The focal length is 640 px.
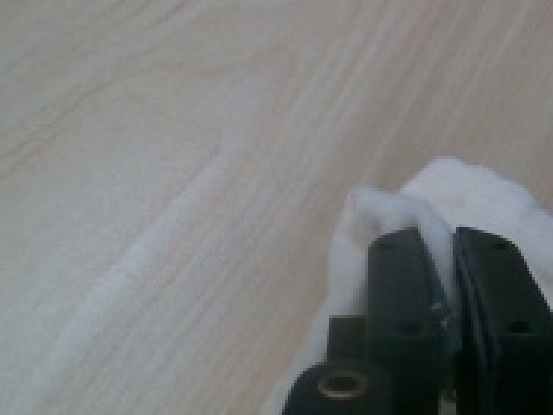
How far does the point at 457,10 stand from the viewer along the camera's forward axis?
0.183 meters

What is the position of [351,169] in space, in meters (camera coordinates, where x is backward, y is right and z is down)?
(-0.152, 0.018, -0.009)

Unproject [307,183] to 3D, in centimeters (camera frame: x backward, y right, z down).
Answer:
(-14.8, 0.8, -0.5)

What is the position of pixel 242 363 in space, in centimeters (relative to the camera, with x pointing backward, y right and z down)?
(-12.8, -0.6, 3.1)

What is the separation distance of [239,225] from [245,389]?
1.39 inches

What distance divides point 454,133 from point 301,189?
4.6 cm

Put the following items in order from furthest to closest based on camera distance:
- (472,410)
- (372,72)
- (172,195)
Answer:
(372,72) → (172,195) → (472,410)

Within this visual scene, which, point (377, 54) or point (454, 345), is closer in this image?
point (454, 345)

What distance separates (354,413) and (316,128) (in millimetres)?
100

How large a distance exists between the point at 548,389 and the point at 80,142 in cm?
10.9

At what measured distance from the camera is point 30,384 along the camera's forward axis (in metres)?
0.120

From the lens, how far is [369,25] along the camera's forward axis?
0.173 m

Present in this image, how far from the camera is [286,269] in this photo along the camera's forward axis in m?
0.138

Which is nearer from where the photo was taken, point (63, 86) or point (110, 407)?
point (110, 407)

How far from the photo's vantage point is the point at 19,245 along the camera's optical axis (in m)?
0.131

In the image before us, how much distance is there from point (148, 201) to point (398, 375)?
81 mm

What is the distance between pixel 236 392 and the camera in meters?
0.125

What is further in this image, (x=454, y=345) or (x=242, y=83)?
(x=242, y=83)

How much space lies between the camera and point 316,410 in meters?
0.065

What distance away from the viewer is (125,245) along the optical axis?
0.135m

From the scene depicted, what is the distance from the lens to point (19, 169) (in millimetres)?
138

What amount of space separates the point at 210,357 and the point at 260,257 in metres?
0.024

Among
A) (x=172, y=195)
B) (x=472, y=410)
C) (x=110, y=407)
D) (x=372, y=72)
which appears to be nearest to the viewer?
(x=472, y=410)
